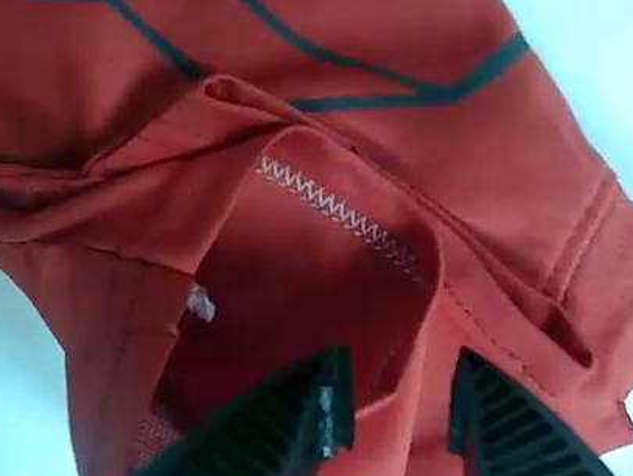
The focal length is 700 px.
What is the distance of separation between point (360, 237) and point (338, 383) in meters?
0.041

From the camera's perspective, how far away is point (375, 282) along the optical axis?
0.153m

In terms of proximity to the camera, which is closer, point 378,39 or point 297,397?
point 297,397

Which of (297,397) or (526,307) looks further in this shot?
(526,307)

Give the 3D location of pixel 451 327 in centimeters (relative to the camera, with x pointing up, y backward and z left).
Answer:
(-2.0, -15.2, -3.0)

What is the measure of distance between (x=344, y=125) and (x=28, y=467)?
13.2 cm

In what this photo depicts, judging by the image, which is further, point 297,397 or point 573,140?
point 573,140

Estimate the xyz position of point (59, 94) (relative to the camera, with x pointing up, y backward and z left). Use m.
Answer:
(0.031, -0.162, 0.055)

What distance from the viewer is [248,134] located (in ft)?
0.502

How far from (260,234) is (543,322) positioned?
0.065m

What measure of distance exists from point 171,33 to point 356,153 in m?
0.047

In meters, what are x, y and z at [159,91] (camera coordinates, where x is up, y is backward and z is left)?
(0.032, -0.159, 0.034)

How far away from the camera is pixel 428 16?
146 millimetres

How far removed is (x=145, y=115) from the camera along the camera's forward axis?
6.30 inches

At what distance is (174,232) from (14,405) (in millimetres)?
85

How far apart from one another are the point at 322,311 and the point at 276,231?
0.83 inches

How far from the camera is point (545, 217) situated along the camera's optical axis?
14.1cm

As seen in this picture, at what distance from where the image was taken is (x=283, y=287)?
15.8 cm

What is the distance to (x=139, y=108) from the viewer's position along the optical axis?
6.31 inches

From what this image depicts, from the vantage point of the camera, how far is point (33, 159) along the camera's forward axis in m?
0.167

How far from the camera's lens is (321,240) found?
0.515 ft
